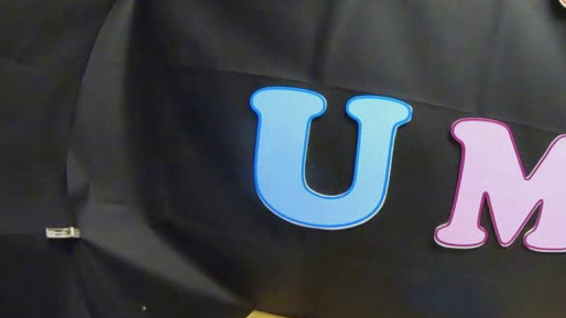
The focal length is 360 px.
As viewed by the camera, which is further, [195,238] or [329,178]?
[195,238]

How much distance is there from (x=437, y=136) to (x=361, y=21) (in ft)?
1.09

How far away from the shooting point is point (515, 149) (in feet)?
1.99

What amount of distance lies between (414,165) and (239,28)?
53.8cm

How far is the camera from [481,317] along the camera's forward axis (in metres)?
0.66

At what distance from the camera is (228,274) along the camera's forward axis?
2.761 feet

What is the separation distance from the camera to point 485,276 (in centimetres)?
64.5

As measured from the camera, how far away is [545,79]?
0.58 meters

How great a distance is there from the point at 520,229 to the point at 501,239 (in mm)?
49

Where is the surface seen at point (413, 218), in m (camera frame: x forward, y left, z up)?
(0.680, -0.261, -0.139)

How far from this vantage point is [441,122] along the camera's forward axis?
65.7 centimetres

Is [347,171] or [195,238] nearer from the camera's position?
[347,171]

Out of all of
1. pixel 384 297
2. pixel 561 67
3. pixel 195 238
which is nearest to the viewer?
pixel 561 67

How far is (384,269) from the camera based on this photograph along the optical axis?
717mm

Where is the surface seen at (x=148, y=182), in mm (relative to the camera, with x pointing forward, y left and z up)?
(858, 356, -55)

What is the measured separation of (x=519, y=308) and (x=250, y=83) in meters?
0.85

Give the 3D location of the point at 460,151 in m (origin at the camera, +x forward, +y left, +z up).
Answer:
(0.645, -0.351, 0.020)

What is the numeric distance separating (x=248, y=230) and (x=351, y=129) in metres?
0.34

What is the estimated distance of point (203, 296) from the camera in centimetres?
85.1

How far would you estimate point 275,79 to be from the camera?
75.8 cm

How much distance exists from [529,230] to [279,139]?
581 mm

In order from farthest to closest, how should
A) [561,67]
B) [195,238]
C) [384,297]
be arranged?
[195,238] → [384,297] → [561,67]

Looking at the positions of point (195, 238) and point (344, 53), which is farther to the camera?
point (195, 238)
